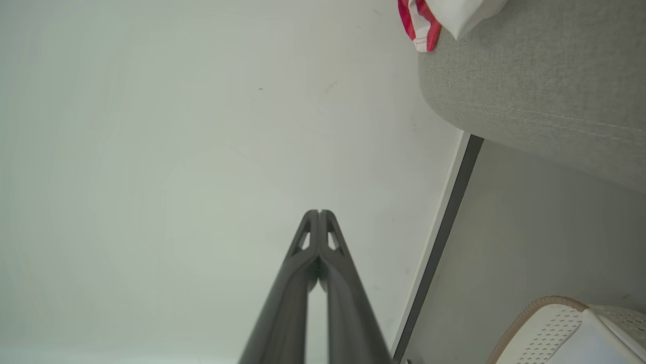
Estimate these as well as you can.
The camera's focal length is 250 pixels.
In camera coordinates, point (219, 172) has a depth of 0.660 metres.
In camera coordinates, point (546, 40) has a depth of 0.149 metres.
In camera coordinates, point (387, 142) has a depth of 0.645 metres.
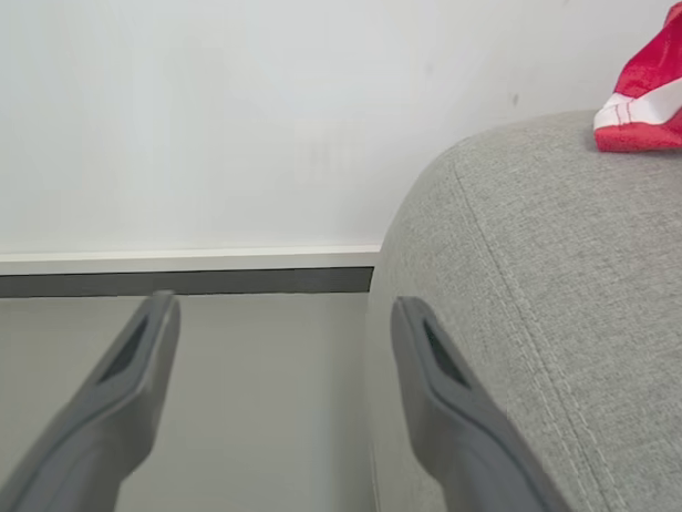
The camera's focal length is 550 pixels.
In camera coordinates, point (217, 7) has a depth of 0.507 metres.
In camera coordinates, point (451, 154) has a depth of 0.341 metres.
In camera coordinates, point (334, 235) has a depth of 0.665 metres.
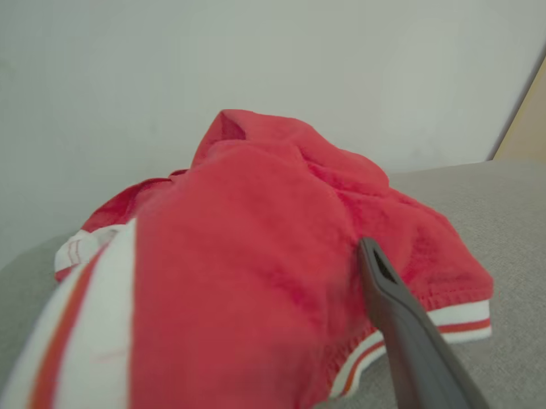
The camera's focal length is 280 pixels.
In camera coordinates, point (78, 93) has a depth of 0.396 metres.
In camera coordinates, point (531, 196) has a depth of 0.306 metres.
In camera coordinates, point (374, 59) has a depth of 0.553 metres.
